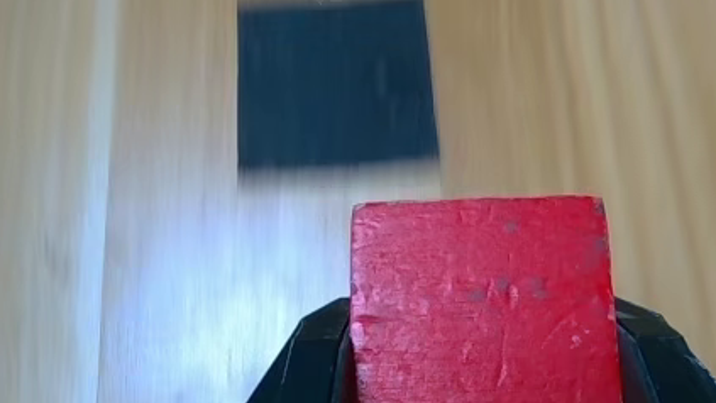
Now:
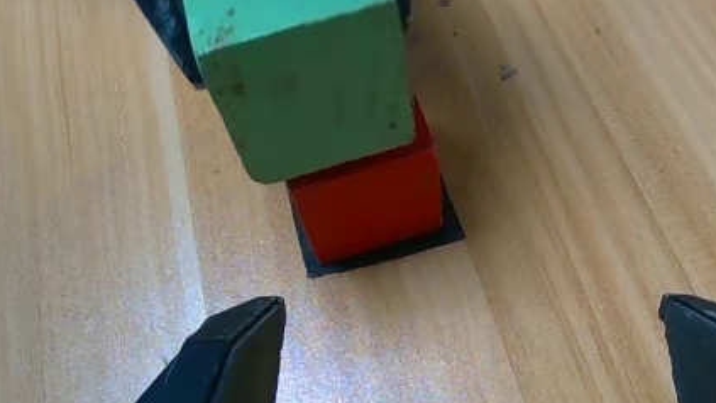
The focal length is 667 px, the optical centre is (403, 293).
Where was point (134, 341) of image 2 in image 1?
[17, 221]
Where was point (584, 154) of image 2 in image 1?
[620, 84]
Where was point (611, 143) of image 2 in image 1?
[658, 75]
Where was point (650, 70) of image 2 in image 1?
out of view
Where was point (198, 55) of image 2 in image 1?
moved
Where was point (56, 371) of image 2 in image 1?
out of view
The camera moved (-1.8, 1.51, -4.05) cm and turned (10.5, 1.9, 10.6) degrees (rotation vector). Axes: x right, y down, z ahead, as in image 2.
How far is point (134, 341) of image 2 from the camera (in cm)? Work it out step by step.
Match in image 1: (17, 221)
Lens distortion: small
Corrected for the turn = (17, 221) rotated by (-10.5, -1.9, -10.6) degrees = (-11, 419)
Disparity in x = -11 − 134 = -145 px
Pixels from centre = -11 − 403 = -414 px
Depth = (focal length × move right − pixels from centre × move ahead) ÷ disparity = (667 × (-1.8) − (-414) × (-4.05)) ÷ (-145) = (-1200.6 − 1676.7) ÷ (-145) = -2877.3 ÷ (-145) = 19.8 cm
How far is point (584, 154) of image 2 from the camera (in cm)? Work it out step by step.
Match in image 1: (620, 84)
Lens distortion: small
Corrected for the turn = (620, 84) rotated by (-10.5, -1.9, -10.6) degrees = (558, 181)
Disparity in y = 181 − 154 = 27 px
Pixels from centre = 181 − 293 = -112 px
Depth = (focal length × move down − pixels from centre × move ahead) ÷ disparity = (667 × 1.51 − (-112) × (-4.05)) ÷ 27 = (1007.17 − 453.6) ÷ 27 = 553.57 ÷ 27 = 20.5 cm
